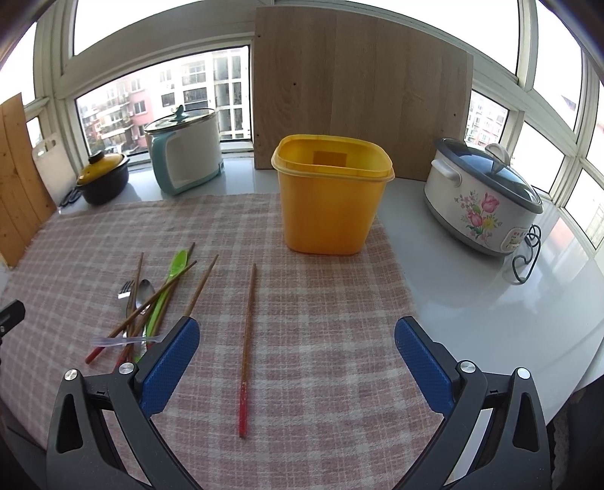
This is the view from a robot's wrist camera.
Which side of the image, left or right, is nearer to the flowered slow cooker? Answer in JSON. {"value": "right"}
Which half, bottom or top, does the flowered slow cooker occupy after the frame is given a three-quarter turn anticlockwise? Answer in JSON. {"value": "bottom"}
